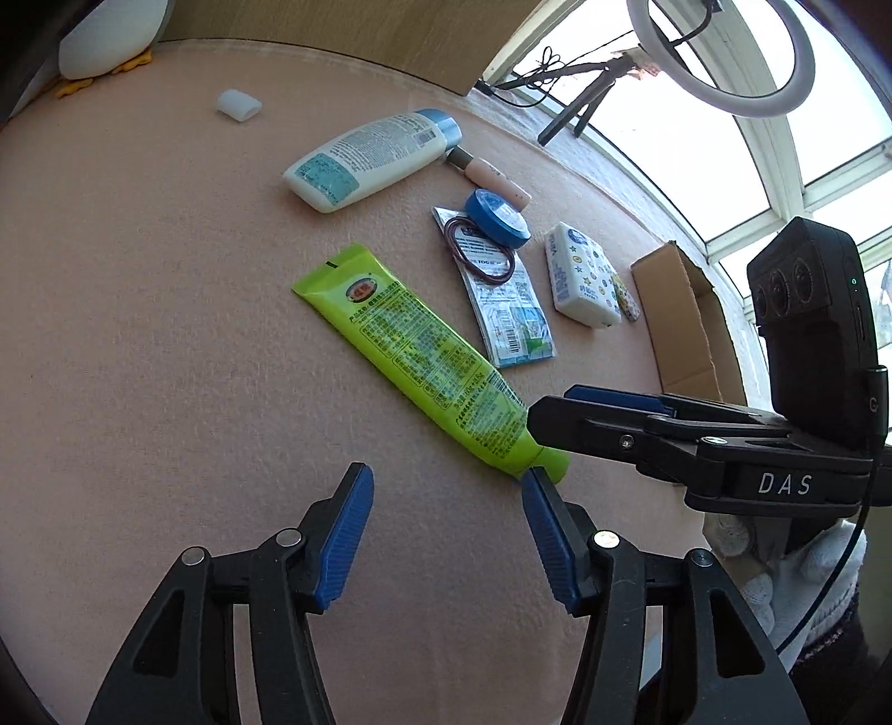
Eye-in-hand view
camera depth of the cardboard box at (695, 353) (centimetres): 26.9
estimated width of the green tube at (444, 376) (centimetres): 3.8
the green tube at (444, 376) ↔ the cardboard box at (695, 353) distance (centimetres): 26.6
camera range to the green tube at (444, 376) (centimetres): 15.6
